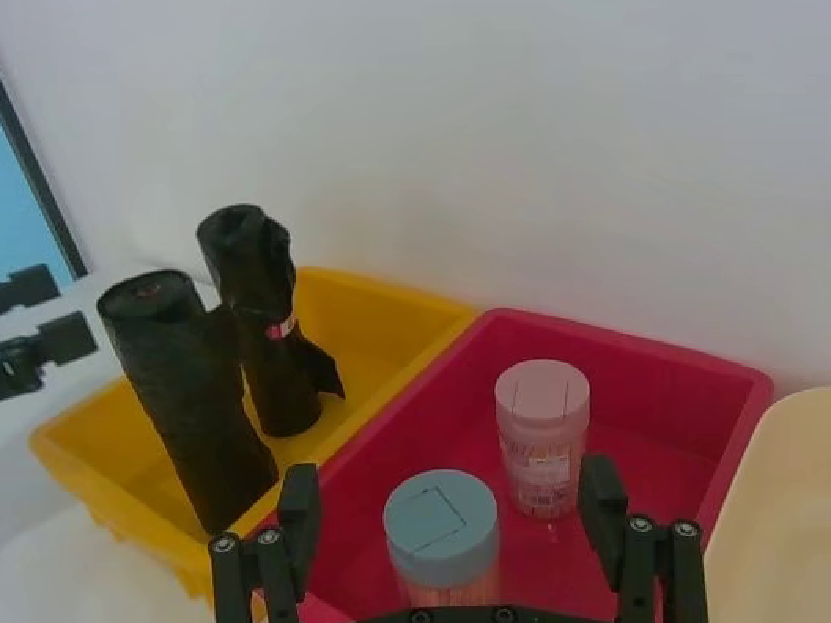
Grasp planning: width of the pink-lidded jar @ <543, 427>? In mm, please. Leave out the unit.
45
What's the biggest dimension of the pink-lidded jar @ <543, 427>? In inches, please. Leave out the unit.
3.6
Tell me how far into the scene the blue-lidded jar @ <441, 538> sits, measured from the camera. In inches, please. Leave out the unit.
9.9
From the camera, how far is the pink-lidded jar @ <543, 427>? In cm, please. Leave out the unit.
31.1
